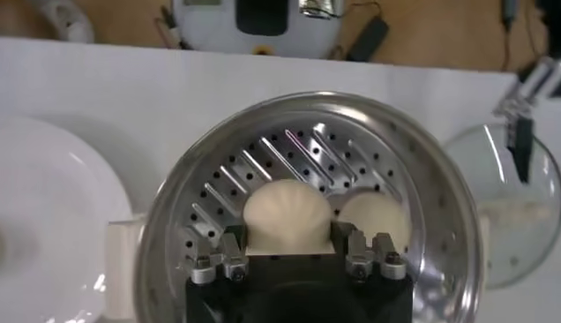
The distance between the lens and the point at (368, 48) is 1224 mm.
The camera is separated from the point at (424, 205) by 313 mm.
Depth-wise, of the point at (450, 220) and the point at (129, 174), the nearer is the point at (450, 220).
The point at (450, 220) and the point at (129, 174) are 416 mm apart.
A straight line from the point at (108, 230) to the point at (258, 32) would be 856 mm long.
In camera coordinates, the point at (472, 108) has a depth of 496 mm.
